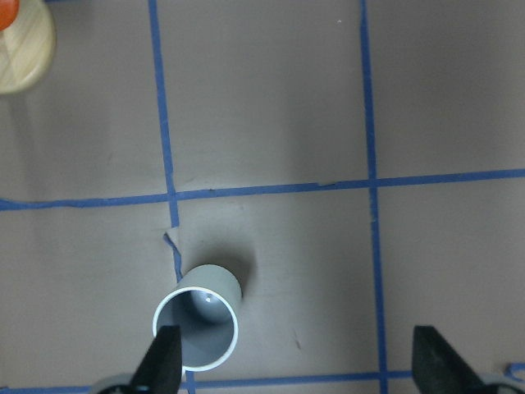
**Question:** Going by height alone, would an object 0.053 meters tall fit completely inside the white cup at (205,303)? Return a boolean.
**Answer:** True

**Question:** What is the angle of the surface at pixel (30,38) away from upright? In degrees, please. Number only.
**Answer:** 84

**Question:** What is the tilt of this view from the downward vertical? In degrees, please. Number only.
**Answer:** 5

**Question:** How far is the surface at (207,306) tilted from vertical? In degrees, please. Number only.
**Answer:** 86

